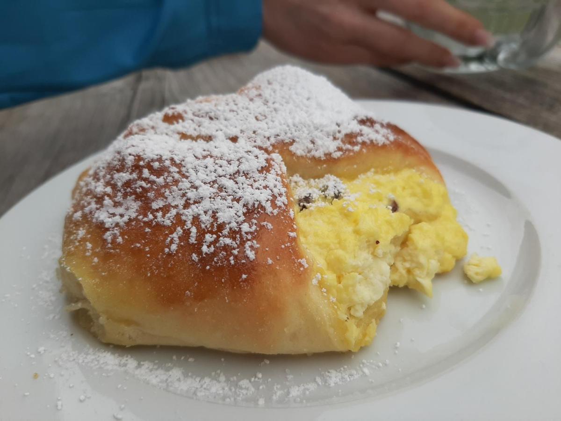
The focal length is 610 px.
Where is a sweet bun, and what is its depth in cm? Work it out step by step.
Position in the image: (250, 223)
Opposite edges: (60, 260), (444, 187)
Size in the image = √((444 − 60)² + (260 − 187)²) = 391 px
Real size ≈ 11.0 cm
Depth = focal length × real size / size in the image = 610 × 11.0 / 391 = 17.2 cm
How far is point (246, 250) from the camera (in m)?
0.160
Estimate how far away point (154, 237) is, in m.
0.167
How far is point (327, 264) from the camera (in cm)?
16.9
